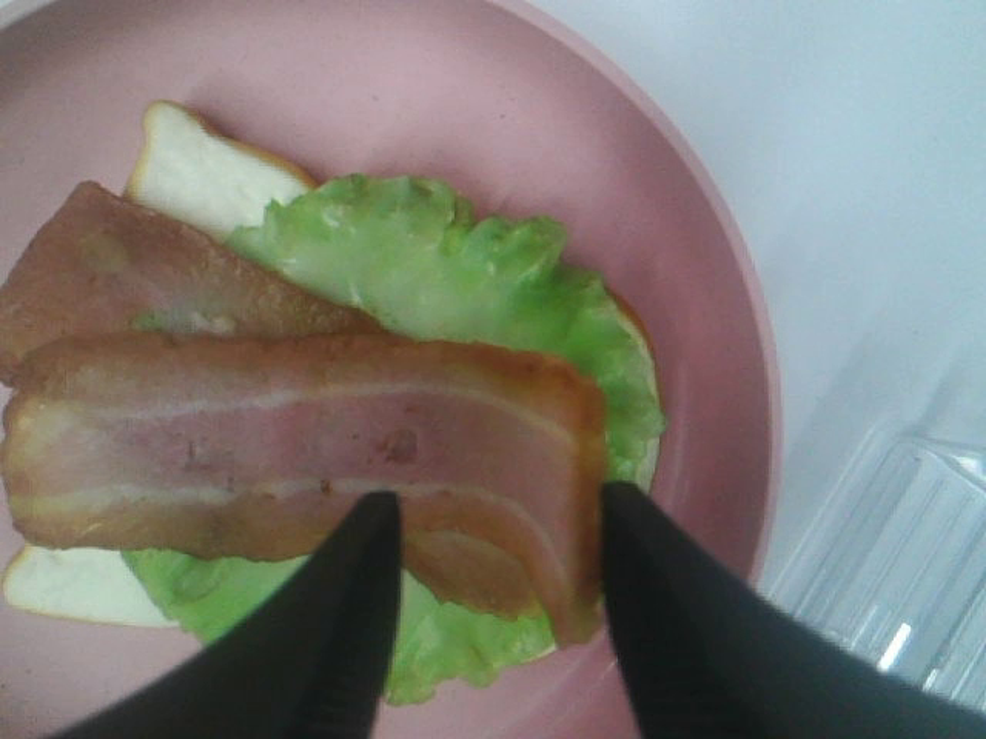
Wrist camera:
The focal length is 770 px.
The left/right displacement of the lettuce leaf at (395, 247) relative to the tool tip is 19 millimetres to the left.
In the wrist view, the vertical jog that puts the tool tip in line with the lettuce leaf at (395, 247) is 34 millimetres up.
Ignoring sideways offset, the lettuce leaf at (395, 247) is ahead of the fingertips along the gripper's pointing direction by 53 millimetres.
